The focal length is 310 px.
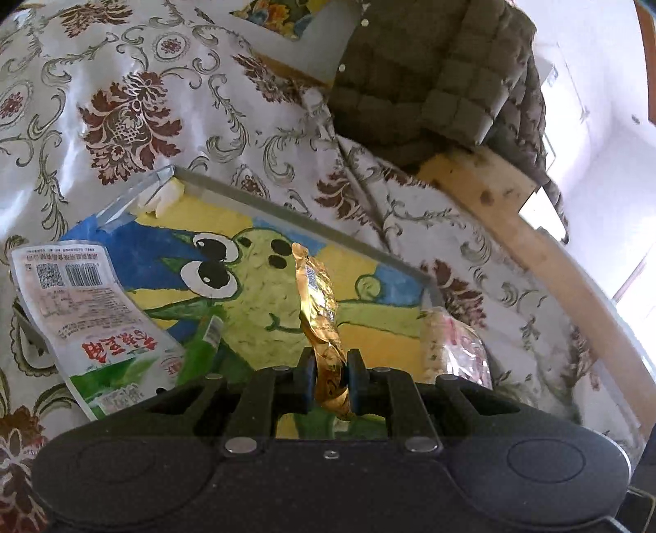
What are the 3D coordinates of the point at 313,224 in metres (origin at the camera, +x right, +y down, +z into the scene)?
(-0.023, -0.070, 0.363)

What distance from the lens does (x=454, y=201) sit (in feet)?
1.77

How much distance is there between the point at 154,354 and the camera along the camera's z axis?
6.67 inches

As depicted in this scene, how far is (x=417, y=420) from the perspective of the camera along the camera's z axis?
69 mm

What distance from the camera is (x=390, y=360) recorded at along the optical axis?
292mm

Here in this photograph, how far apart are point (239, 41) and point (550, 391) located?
2.620 feet

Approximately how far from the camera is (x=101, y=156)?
26.7cm

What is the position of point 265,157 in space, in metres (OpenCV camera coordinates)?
(-0.100, -0.189, 0.429)

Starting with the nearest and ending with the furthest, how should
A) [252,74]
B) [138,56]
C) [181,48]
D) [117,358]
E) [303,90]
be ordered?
[117,358], [138,56], [181,48], [252,74], [303,90]

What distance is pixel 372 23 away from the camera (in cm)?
54.3

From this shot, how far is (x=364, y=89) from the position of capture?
622 mm

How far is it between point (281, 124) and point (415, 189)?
258mm

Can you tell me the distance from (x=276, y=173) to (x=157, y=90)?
0.23 meters

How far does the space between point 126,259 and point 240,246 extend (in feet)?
0.40

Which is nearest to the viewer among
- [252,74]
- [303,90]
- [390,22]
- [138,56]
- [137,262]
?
[137,262]

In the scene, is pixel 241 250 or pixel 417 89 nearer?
pixel 241 250

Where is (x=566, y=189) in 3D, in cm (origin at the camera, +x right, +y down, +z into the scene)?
(206.1, -82.6, 202.7)

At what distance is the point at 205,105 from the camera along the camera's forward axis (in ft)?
1.25

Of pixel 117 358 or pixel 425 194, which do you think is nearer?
pixel 117 358

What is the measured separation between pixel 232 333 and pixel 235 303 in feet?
0.11

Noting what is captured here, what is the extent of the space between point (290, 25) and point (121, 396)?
3.367 feet

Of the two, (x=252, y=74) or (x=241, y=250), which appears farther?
(x=252, y=74)

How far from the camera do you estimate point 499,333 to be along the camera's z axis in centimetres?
32.2
